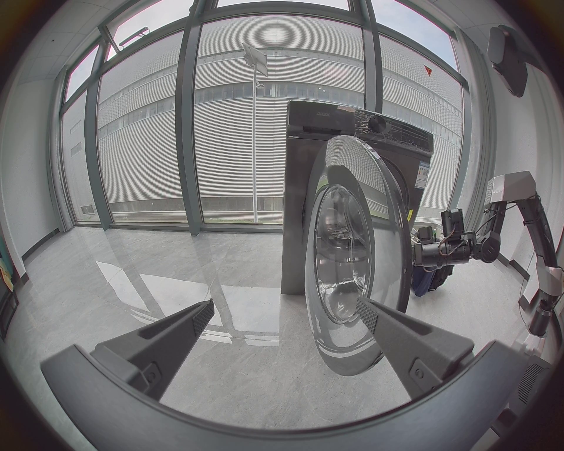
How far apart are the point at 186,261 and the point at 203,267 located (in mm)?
159

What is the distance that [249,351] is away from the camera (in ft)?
1.584

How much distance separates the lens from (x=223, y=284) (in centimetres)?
79.7

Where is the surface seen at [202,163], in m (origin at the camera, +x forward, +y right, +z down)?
(1.157, -0.671, -0.519)

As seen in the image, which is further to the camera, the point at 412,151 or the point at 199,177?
the point at 199,177

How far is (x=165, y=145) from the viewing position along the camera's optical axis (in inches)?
41.43

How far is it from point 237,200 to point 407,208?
3.961ft

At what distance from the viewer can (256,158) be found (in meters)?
1.149

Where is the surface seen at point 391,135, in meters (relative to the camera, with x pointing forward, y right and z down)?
(0.398, 0.371, -0.302)

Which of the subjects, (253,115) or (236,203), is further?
(236,203)

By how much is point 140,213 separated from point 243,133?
1.417m

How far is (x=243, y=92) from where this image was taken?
36.05 inches

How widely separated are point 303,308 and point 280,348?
0.227 metres

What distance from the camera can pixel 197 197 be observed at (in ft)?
4.134

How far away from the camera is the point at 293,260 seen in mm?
633

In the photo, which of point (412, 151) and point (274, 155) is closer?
point (412, 151)

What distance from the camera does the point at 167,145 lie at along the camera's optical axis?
3.452 feet

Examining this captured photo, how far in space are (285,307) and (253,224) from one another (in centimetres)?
85.8

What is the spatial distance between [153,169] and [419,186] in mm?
1928

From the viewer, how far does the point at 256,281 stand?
2.737 feet

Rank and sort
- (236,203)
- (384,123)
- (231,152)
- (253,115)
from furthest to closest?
(236,203)
(231,152)
(253,115)
(384,123)

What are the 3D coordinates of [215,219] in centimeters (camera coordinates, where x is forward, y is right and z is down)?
(138.4, -62.8, -5.1)

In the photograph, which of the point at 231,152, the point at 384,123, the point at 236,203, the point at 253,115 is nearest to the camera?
the point at 384,123
